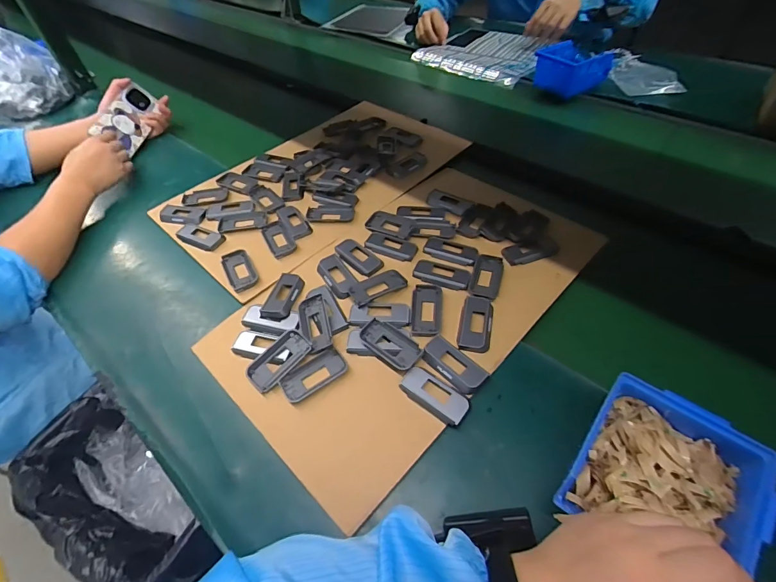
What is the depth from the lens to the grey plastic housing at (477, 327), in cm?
47.1
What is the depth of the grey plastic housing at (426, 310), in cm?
49.0
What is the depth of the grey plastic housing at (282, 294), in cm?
51.4
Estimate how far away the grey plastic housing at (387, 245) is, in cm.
56.4
